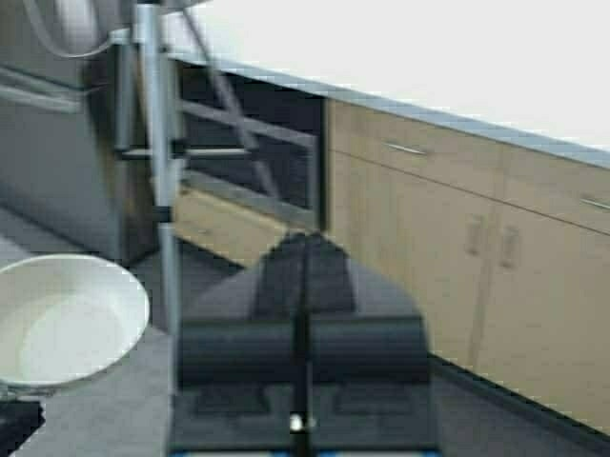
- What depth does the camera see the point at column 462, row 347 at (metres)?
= 1.58
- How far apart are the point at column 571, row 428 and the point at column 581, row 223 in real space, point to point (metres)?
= 0.55
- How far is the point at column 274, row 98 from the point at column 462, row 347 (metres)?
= 0.80
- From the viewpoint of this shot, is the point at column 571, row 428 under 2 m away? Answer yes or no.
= yes
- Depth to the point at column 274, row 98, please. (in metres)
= 1.57
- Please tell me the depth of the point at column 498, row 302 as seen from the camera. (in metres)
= 1.45
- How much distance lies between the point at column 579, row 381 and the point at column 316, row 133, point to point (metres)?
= 0.86
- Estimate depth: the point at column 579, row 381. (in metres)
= 1.42
